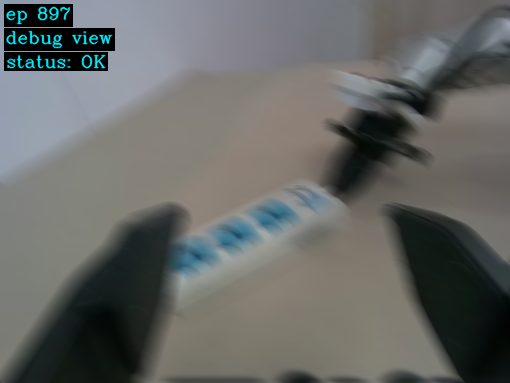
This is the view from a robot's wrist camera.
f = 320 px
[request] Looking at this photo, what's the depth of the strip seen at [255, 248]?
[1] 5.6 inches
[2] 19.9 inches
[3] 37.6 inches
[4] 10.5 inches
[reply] [4]
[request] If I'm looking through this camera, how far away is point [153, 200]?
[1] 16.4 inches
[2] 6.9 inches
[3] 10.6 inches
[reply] [1]
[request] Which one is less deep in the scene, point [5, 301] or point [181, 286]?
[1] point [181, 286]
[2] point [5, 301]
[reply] [1]
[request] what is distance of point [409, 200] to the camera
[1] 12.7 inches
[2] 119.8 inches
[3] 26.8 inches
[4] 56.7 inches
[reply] [1]
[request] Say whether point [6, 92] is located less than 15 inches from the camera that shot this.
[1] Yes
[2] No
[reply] [2]
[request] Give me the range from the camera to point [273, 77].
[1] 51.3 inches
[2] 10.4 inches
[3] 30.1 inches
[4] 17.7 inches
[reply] [3]
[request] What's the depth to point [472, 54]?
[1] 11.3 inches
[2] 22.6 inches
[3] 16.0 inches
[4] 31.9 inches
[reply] [1]
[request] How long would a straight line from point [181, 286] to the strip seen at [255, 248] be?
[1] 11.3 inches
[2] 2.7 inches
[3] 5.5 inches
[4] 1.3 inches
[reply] [2]
